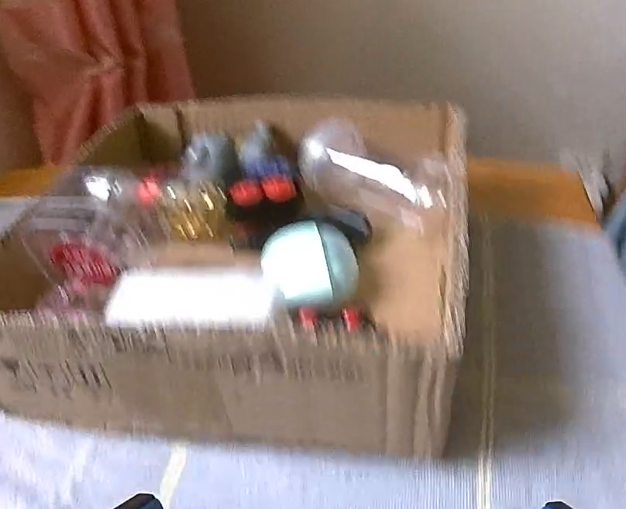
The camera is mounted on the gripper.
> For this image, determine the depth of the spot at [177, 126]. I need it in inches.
17.2 in
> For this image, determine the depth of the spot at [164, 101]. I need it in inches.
32.2 in
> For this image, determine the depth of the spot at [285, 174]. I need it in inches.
15.2 in
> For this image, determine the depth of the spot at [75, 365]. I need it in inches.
9.6 in
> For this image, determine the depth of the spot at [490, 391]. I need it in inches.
11.2 in
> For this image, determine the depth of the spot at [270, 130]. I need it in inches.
16.4 in
